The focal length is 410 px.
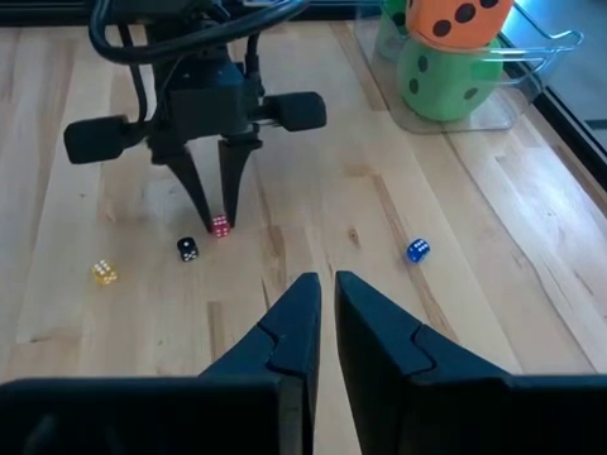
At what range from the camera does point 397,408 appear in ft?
0.20

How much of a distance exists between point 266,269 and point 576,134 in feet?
1.23

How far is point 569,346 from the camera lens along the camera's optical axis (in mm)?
315

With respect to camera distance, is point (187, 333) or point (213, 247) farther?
point (213, 247)

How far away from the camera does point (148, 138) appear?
28.9cm

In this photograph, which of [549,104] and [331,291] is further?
[549,104]

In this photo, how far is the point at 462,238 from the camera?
0.37 metres

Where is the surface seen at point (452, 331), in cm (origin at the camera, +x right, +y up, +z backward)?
(11.2, -7.9, -31.4)

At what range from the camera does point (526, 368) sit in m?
0.30

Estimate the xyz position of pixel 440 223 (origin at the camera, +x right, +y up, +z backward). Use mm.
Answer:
(124, 4, -377)

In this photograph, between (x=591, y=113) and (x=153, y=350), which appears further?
(x=591, y=113)

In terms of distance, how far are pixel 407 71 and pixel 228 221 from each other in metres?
0.26

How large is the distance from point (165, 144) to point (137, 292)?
0.367 feet

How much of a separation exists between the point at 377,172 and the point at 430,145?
0.08 meters

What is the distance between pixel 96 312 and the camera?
0.29m

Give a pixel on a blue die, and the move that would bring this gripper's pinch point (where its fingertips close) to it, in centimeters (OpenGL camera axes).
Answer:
[416,250], offset (8.4, -0.1, -23.3)

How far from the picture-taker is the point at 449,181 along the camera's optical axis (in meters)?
0.41

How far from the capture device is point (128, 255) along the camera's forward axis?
0.33m
